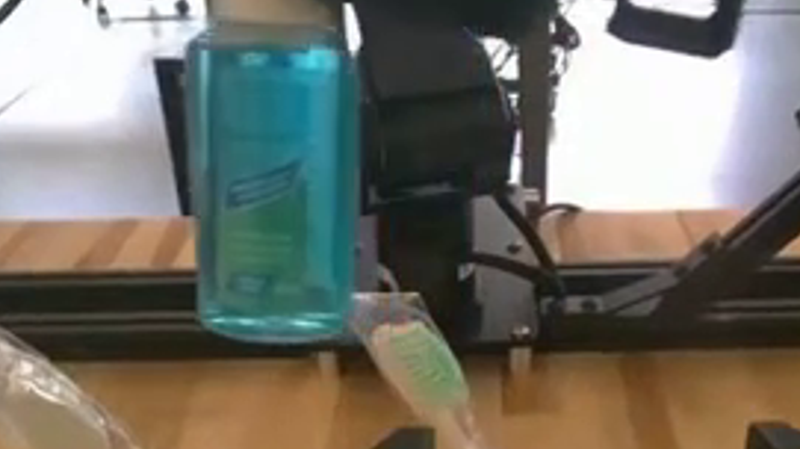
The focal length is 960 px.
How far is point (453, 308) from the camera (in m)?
0.54
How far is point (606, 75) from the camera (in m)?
3.53
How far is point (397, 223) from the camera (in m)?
0.51
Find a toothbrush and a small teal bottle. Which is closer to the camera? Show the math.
Toothbrush: pixel (405, 347), depth ≈ 24.4 cm
Small teal bottle: pixel (276, 181), depth ≈ 19.6 cm
Comparison: 19.6 < 24.4
Closer to the camera: small teal bottle
